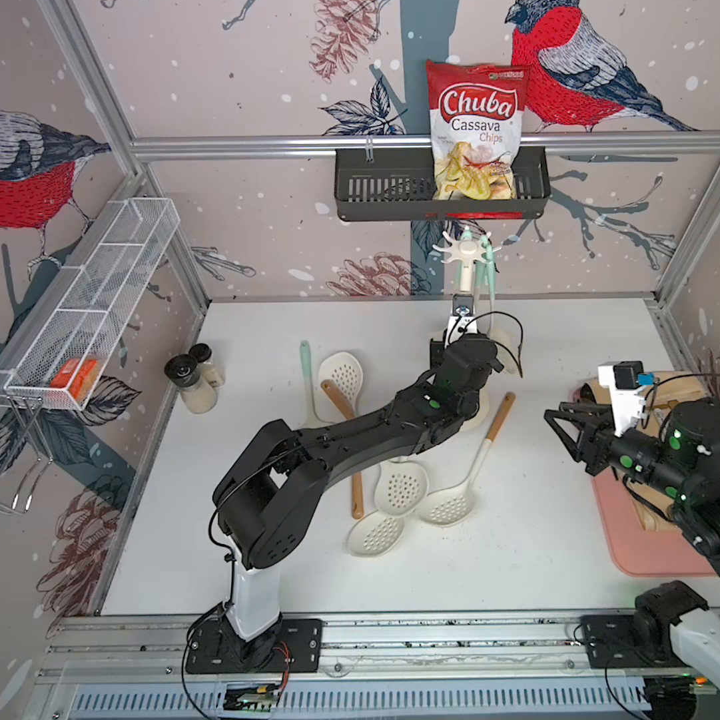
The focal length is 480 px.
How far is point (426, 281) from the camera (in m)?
1.249
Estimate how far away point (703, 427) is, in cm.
52.2
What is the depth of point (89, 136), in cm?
86.0
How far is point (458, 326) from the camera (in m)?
0.721
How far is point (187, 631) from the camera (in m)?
0.753
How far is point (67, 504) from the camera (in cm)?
80.5
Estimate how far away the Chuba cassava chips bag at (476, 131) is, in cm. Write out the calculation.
Edges: (476, 63), (476, 199)
Real size ≈ 23.0 cm
Size in the image = 199 − 63 = 136 px
Distance = focal length × real size ÷ size in the image = 480 × 23.0 ÷ 136 = 81.2 cm
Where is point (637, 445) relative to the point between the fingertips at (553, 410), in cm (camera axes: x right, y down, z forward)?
7.5, 2.8, -10.2
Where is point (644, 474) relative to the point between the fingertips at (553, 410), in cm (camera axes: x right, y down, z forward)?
7.8, 6.1, -11.3
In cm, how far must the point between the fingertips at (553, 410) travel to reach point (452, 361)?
18.2
